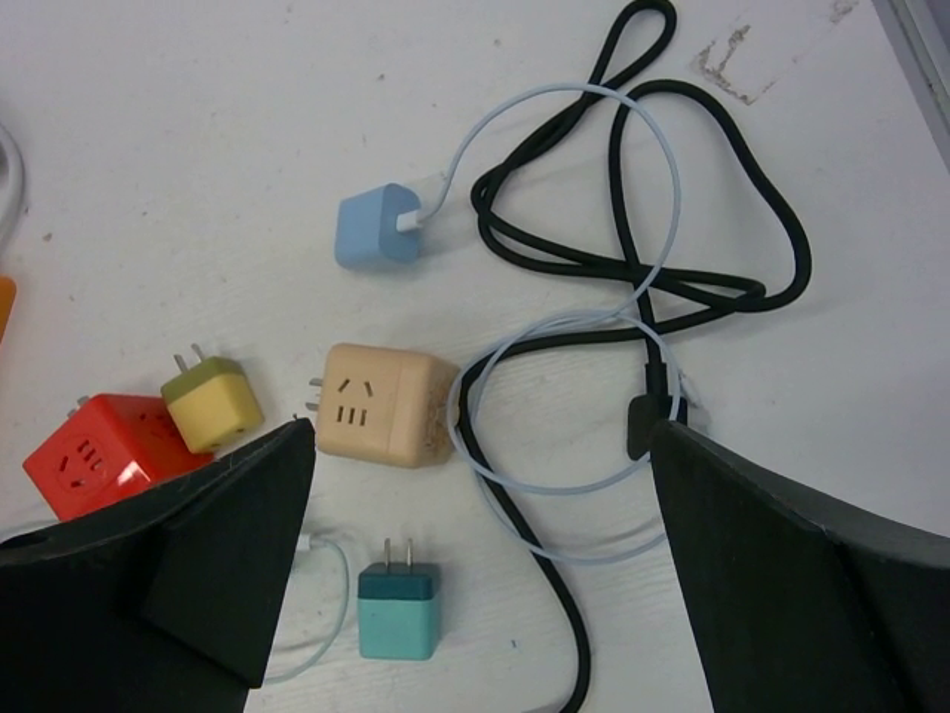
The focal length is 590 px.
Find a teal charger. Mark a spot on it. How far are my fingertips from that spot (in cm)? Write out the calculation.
Where the fingertips would meet: pixel (481, 436), depth ≈ 14.9 cm
Teal charger: pixel (398, 611), depth ≈ 30.3 cm
Ahead = object depth - fingertip depth = 30.3 - 14.9 = 15.4 cm
Right of the fingertips ≈ -4.5 cm
Down from the fingertips ≈ 11.0 cm
Total distance = √(ahead² + right² + down²) = √(15.4² + (-4.5)² + 11.0²) = 19.5 cm
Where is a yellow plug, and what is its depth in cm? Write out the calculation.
Pixel: (210, 404)
Edges: (170, 415), (247, 377)
Apparent size = √((247 - 170)² + (415 - 377)²) = 86 px
True size ≈ 4.7 cm
Depth = focal length · true size / apparent size = 590 · 4.7 / 86 = 32.2 cm
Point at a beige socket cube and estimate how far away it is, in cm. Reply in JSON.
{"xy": [386, 404], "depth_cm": 28.0}
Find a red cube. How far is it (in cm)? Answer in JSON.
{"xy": [97, 458], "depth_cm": 29.9}
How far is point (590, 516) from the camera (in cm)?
32.2
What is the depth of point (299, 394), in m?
0.351
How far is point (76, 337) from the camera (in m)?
0.375
